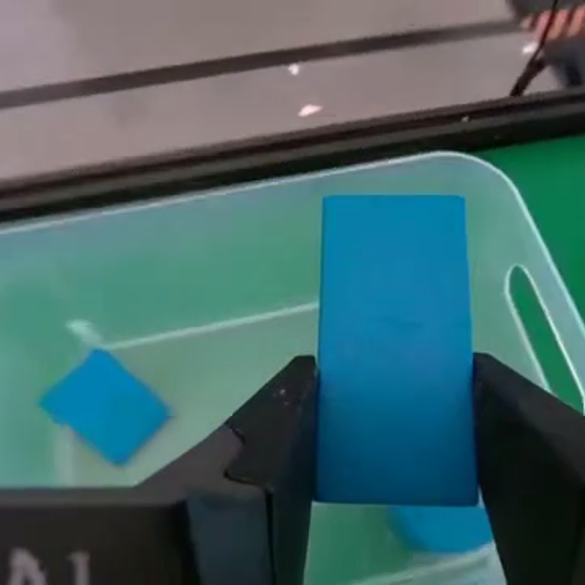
A grasp on the blue bar requires a jaw opening of about 0.028 m.
The real width of the small blue block is roughly 0.041 m.
The maximum extent of the blue bar is roughly 0.057 m.
